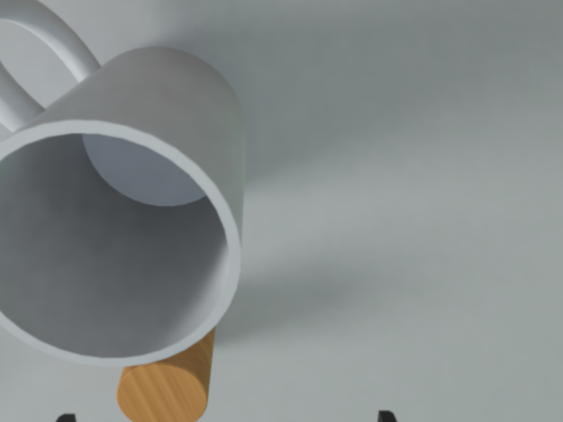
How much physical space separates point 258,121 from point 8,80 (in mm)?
111

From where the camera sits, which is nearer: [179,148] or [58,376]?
[179,148]

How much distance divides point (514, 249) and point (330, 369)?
110 mm

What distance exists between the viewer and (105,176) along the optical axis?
0.23 meters

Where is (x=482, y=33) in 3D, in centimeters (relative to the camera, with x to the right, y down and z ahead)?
(7.9, -7.0, 21.6)

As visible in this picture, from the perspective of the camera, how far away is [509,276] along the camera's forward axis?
0.874 feet

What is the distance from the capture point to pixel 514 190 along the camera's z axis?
0.808 feet

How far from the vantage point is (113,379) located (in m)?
0.28

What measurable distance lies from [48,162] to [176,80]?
0.178ft

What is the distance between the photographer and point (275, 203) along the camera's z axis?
9.61 inches

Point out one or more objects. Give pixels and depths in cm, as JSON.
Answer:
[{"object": "cylinder", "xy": [168, 387], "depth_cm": 22.2}, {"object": "mug", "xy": [99, 203], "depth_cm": 21.6}]

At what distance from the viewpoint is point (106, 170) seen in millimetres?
229

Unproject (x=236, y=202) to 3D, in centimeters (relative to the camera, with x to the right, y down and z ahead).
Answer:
(-1.2, -0.2, 14.3)

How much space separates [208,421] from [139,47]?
20.0cm

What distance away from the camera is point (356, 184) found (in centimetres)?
24.2

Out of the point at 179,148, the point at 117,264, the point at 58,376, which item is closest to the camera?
the point at 179,148

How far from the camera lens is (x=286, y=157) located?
23.5 centimetres
